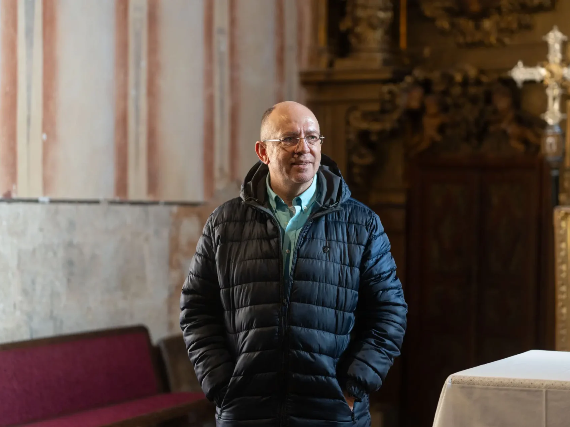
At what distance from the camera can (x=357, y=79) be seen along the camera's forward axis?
12209mm

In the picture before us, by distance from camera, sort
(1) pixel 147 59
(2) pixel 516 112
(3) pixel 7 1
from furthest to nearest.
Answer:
(2) pixel 516 112 → (1) pixel 147 59 → (3) pixel 7 1

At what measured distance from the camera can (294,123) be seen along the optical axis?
534cm

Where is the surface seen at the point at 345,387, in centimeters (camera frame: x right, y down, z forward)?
(20, 57, 535)

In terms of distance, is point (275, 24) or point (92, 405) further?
point (275, 24)

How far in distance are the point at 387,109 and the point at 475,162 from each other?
808 mm

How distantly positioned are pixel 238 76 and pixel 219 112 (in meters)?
0.47

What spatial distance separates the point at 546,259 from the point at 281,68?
245 cm

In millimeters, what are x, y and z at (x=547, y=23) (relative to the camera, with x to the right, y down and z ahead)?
(1945, -1407, 12071)

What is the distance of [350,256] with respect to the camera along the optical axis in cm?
538

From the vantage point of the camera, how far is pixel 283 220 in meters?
5.49

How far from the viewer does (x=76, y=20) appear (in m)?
8.91

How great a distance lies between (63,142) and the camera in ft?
28.6

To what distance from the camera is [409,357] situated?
12594 mm

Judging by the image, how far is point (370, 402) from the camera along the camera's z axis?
12362 millimetres

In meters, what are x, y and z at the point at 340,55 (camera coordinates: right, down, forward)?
(0.43, -1.24, 12.87)

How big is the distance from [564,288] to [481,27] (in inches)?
137

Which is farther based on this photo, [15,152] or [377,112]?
[377,112]

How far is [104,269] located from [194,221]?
1490mm

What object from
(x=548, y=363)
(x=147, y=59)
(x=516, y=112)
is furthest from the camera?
(x=516, y=112)

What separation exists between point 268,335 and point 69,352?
3434 millimetres

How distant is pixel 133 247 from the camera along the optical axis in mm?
9632

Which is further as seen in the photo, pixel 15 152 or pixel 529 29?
pixel 529 29
